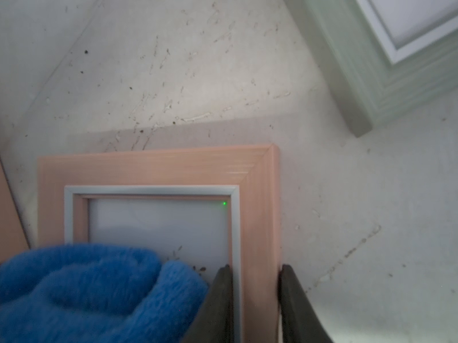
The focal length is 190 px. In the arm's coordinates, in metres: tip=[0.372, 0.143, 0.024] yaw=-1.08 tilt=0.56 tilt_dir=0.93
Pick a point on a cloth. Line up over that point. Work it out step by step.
Cloth: pixel (85, 282)
Spot straight below the gripper: (254, 279)
Gap right in the picture ~ -0.071 m
Gap up in the picture ~ 0.003 m
Picture right, in the arm's axes = (cos(yaw), sin(yaw)) = (cos(-1.08), sin(-1.08)) = (0.471, -0.882)
Picture up, in the arm's axes = (-sin(yaw), cos(yaw)) = (0.882, 0.471)
Move = gap right * picture right + gap up * picture up = -0.071 * (0.471, -0.882) + 0.003 * (0.882, 0.471) = (-0.031, 0.064) m
Target = tip + move = (0.372, 0.143) + (-0.031, 0.064) = (0.341, 0.207) m
Distance to move = sqrt((-0.031)**2 + 0.064**2) = 0.071 m
Lined up before the move (within 0.02 m)? 0.071 >= 0.02, so no
